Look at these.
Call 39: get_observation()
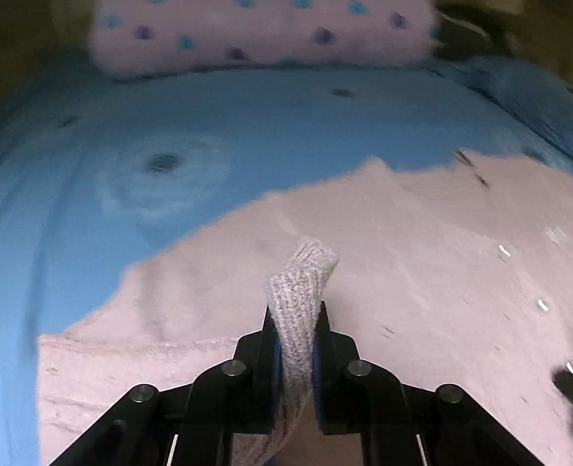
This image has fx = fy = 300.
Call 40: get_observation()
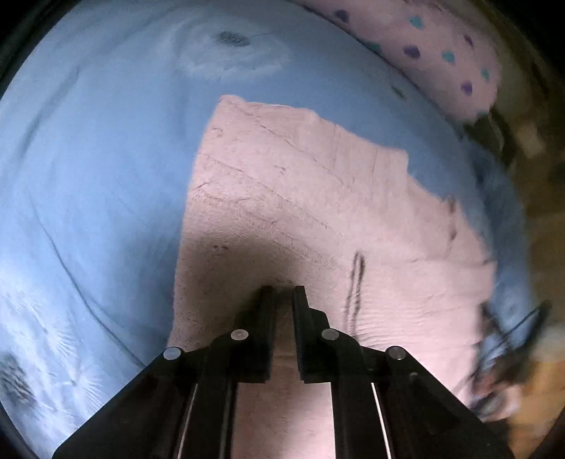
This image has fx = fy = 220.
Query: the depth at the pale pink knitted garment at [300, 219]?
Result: 147 mm
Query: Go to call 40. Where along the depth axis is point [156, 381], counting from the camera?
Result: 52 mm
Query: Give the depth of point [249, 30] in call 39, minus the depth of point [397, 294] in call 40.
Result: 352 mm
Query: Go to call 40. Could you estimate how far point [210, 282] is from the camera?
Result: 115 mm
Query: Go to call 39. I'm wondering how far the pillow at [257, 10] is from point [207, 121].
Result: 324 mm
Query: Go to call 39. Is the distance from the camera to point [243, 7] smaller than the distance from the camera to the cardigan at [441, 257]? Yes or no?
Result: no
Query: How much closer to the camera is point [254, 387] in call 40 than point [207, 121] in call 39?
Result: 287 mm
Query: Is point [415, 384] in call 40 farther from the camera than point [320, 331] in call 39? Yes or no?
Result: no
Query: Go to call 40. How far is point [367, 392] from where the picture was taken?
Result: 49 mm
